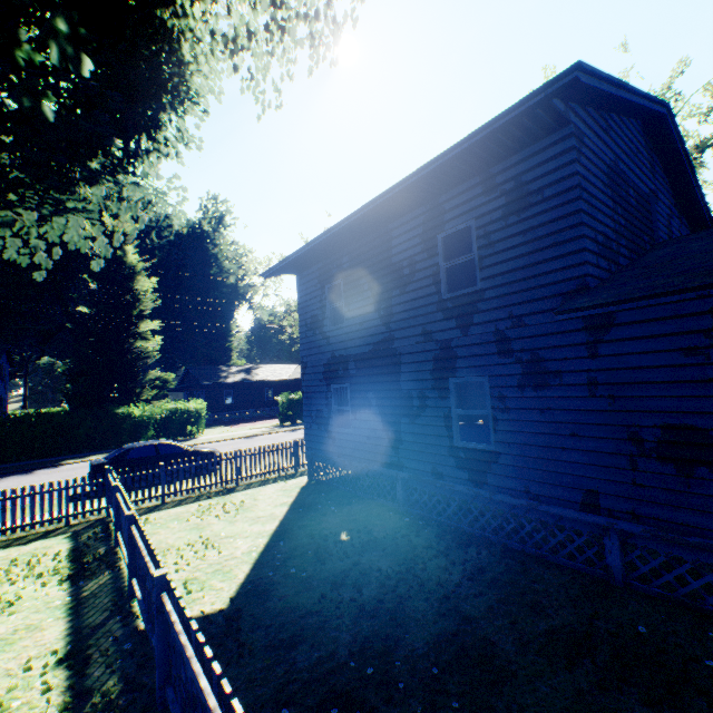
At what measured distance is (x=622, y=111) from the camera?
816cm

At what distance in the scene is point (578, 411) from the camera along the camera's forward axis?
6324 millimetres

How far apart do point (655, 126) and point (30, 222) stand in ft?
59.2

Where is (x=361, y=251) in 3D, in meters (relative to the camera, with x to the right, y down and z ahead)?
(0.16, -3.27, 11.07)

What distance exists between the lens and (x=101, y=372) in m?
27.8

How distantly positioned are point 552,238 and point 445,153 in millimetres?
2639

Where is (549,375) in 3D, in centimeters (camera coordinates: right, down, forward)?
(364, 37, 671)

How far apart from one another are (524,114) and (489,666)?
8100 millimetres

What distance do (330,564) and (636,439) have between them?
19.5 ft

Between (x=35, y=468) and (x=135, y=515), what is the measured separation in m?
18.7

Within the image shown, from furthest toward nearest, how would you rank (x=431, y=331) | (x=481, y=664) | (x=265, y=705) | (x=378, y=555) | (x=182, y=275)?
1. (x=182, y=275)
2. (x=431, y=331)
3. (x=378, y=555)
4. (x=481, y=664)
5. (x=265, y=705)

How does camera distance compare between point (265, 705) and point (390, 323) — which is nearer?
point (265, 705)

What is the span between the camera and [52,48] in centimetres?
490

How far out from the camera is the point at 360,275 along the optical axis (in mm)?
11125

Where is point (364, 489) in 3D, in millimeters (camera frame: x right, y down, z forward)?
(280, 4464, 11953)

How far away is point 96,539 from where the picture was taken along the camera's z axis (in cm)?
910

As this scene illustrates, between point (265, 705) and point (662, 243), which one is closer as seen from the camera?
point (265, 705)

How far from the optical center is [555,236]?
661 centimetres

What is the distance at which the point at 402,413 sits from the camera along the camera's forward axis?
9.73 metres

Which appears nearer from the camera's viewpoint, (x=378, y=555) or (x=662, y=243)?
(x=378, y=555)

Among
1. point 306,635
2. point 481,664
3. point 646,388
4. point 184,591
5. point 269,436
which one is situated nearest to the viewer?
point 481,664

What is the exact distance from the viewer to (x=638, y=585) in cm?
572

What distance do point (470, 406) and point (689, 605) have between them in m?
14.4
